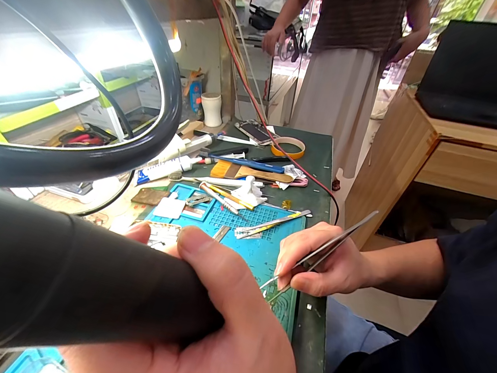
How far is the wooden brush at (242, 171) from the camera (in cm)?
43.8
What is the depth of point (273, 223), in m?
0.344
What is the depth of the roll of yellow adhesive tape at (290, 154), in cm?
52.7
